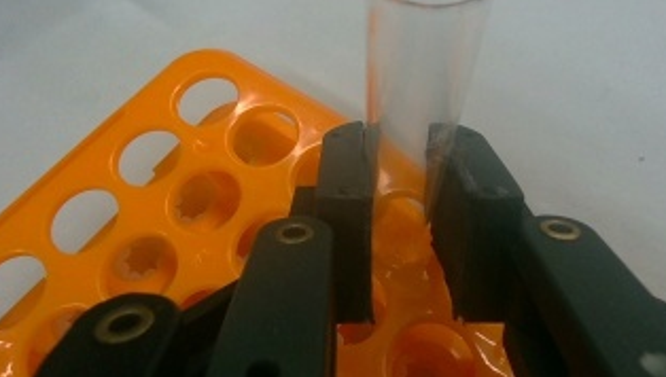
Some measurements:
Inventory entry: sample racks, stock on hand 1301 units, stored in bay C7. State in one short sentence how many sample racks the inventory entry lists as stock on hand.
The entry lists 1301 units on hand.

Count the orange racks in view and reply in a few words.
Just one rack

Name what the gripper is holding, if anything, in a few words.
A clear, transparent tube

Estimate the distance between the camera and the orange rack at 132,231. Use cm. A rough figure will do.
12cm.

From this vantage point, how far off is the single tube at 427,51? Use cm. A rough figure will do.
6cm.

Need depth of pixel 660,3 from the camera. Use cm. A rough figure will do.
19cm.

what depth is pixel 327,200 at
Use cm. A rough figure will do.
8cm.

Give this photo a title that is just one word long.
Labware

